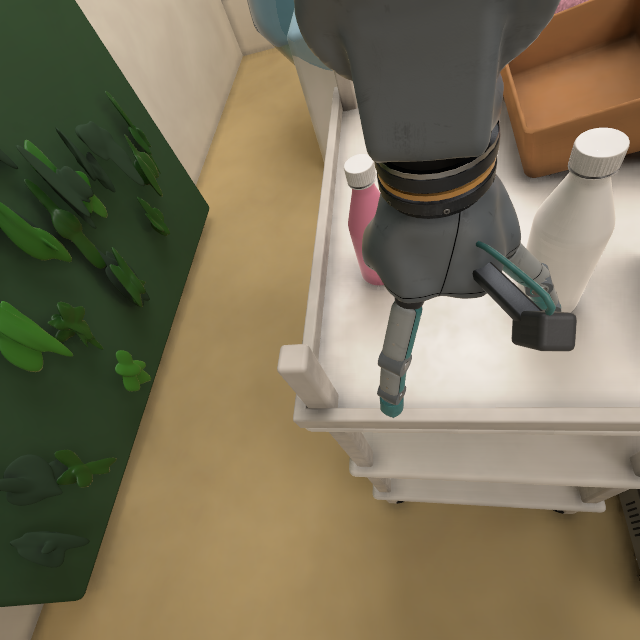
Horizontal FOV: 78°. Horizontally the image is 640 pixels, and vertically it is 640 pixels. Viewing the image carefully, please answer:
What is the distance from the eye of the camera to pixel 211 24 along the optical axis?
241.2 centimetres

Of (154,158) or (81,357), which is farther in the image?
(154,158)

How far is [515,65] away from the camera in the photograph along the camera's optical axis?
26.42 inches

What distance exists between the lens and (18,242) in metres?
0.934

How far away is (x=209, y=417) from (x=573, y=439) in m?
1.089

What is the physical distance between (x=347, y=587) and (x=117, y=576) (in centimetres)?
69.4

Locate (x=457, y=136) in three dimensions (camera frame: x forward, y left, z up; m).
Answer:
(0.156, -0.054, 0.072)

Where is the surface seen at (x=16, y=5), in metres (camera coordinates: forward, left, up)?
(1.022, 0.785, 0.813)

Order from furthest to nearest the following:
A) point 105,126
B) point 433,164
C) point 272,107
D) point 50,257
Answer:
point 272,107
point 105,126
point 50,257
point 433,164

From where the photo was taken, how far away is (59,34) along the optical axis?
114.2 centimetres

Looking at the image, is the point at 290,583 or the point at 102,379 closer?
the point at 290,583

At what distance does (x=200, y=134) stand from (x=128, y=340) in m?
1.415

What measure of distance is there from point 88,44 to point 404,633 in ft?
6.160

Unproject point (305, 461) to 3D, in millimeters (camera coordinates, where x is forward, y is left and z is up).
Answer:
(1203, 44, -430)

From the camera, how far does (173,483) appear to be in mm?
1277

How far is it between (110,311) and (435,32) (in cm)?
133.6

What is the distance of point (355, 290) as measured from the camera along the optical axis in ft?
1.804

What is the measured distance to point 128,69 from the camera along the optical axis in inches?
66.29

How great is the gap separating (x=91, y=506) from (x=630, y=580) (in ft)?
4.521

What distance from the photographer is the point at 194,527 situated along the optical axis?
1.187 metres

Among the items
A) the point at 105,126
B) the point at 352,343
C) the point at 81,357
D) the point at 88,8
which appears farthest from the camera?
the point at 88,8

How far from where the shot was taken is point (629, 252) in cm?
47.3

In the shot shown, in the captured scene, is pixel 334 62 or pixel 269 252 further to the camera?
pixel 269 252
